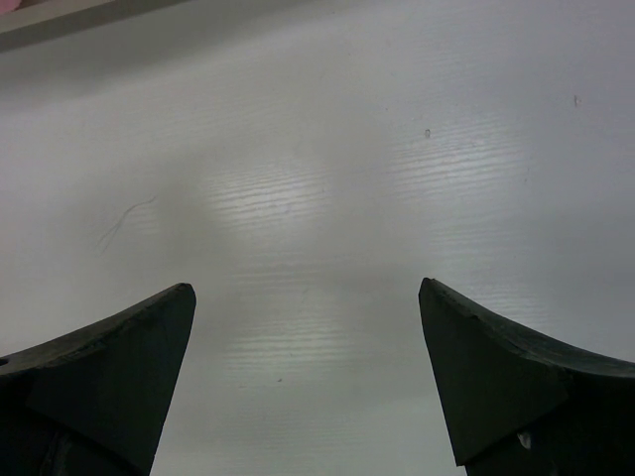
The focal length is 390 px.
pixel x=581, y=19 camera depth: 9.4 in
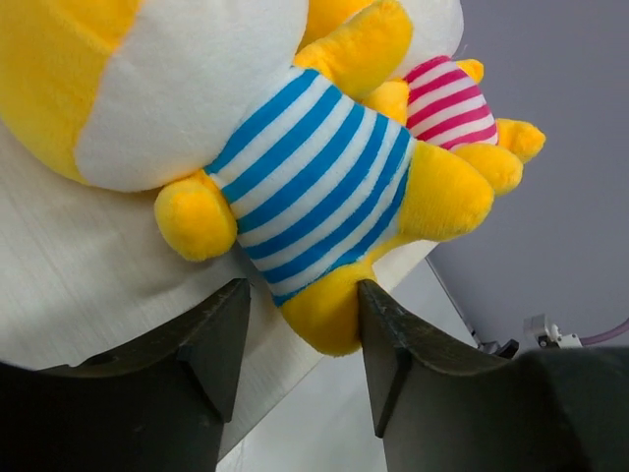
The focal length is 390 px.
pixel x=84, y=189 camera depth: 5.8 in
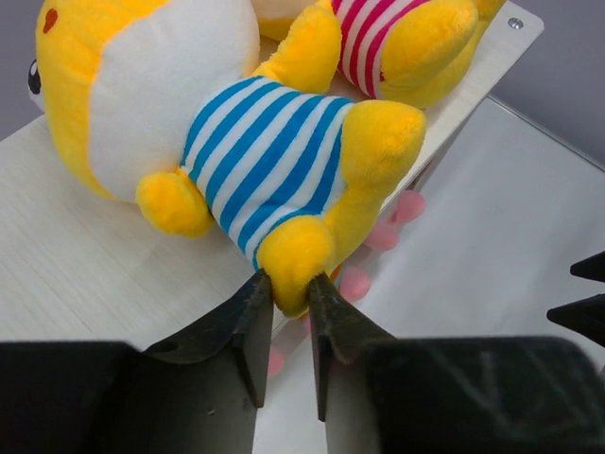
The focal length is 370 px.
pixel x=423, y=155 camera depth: 9.1 in
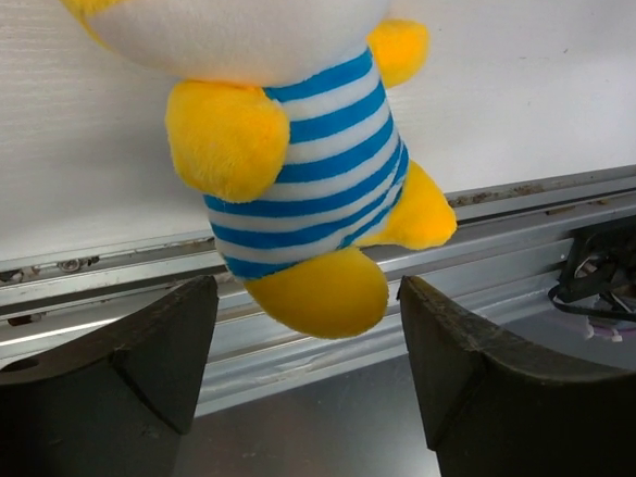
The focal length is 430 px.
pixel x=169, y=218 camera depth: 7.6 in
